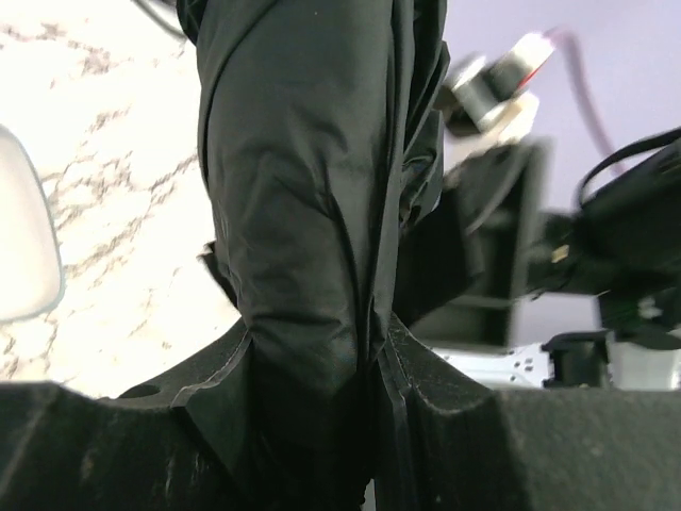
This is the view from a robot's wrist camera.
What's the z-distance of the point at (186, 115) from the camera?
A: 58.1 cm B: 86.0 cm
A
Need depth of the point at (578, 249) from the camera.
A: 84.6 cm B: 56.4 cm C: 25.0 cm D: 37.6 cm
C
How far back from the lens is the point at (72, 149)?
A: 29.4 cm B: 46.0 cm C: 71.9 cm
B
